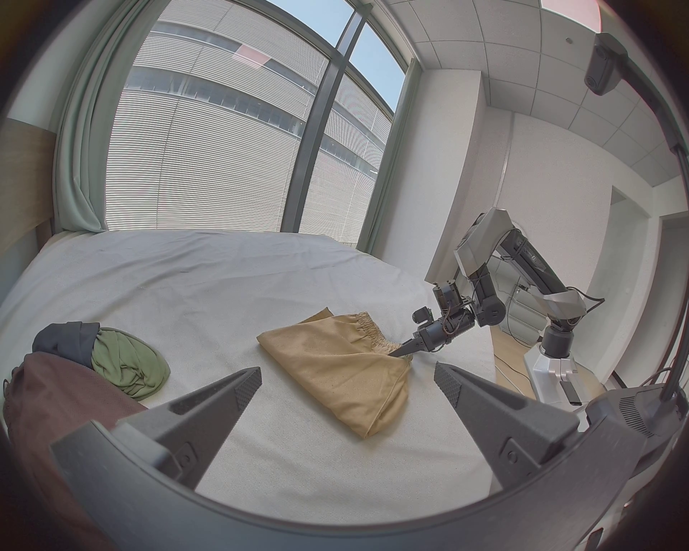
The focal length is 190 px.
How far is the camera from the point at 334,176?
1622mm

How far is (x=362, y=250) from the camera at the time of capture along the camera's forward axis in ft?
7.133

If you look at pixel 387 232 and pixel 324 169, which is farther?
pixel 387 232

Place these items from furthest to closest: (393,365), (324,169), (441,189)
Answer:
(441,189)
(324,169)
(393,365)

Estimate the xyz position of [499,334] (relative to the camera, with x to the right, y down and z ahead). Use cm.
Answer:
(177.7, 67.2, 168.0)

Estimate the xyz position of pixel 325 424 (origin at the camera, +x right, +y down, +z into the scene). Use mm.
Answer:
(-27, 217, 225)

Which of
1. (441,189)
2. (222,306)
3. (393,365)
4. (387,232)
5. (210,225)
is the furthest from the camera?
(387,232)

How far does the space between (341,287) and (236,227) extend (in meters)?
0.990

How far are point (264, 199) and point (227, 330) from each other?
1243mm

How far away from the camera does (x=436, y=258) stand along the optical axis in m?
1.998

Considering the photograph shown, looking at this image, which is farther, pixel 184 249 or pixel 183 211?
pixel 183 211

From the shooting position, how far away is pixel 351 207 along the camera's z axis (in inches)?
76.79

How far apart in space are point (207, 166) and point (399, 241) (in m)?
1.916

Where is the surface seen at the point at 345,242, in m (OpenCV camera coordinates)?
(0.008, -0.379, 2.104)

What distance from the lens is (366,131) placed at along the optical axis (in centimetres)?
165.9

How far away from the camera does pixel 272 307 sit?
45.6 centimetres

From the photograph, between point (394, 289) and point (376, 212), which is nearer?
point (394, 289)

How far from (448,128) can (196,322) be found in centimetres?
256.6

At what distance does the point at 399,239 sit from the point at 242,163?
1709 mm

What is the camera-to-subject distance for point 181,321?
0.974 feet

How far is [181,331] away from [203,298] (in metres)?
0.126

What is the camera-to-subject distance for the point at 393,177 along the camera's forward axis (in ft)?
6.414

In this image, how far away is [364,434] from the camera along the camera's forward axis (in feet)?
0.676
